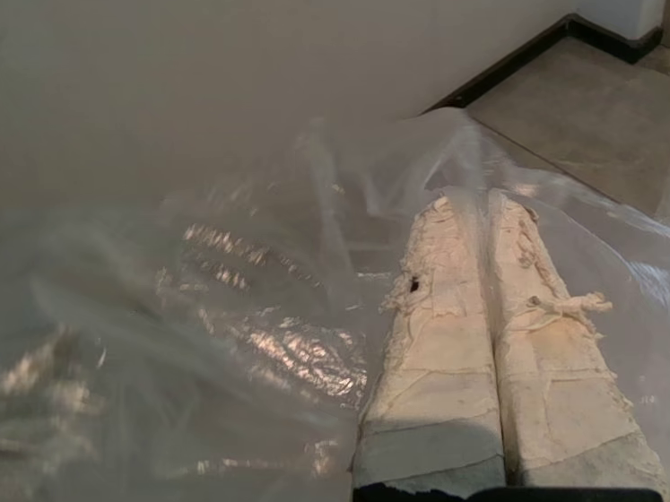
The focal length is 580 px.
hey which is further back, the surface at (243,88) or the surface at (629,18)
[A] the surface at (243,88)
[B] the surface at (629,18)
B

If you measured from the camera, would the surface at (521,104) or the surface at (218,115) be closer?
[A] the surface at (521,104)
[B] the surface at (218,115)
B

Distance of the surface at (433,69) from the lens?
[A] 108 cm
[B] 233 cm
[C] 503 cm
A

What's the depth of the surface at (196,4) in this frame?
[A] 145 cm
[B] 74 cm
B

